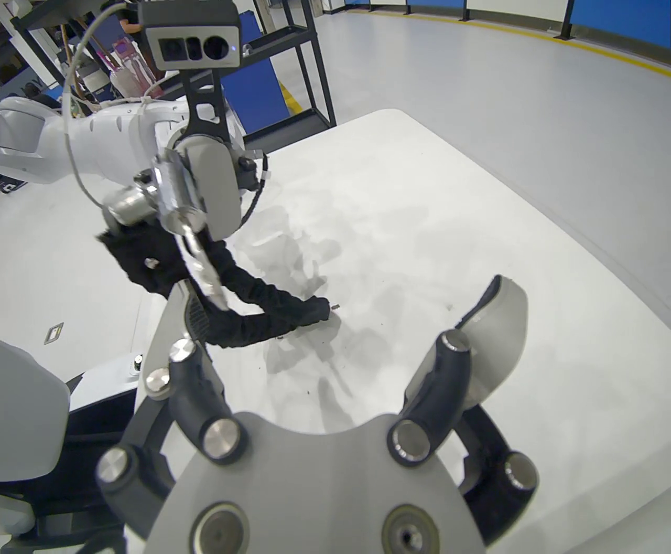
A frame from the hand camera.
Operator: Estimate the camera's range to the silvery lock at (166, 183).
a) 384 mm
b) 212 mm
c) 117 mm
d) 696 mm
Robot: c) 117 mm
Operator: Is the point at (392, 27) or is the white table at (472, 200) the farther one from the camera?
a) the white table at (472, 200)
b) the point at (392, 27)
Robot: b) the point at (392, 27)
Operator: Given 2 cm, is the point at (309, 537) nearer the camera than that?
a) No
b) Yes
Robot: a) No
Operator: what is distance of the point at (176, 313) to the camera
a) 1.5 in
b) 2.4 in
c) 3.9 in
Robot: c) 3.9 in
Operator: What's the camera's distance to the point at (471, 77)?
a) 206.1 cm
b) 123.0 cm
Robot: a) 206.1 cm
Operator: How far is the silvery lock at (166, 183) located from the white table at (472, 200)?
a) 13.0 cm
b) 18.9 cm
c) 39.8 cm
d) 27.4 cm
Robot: c) 39.8 cm
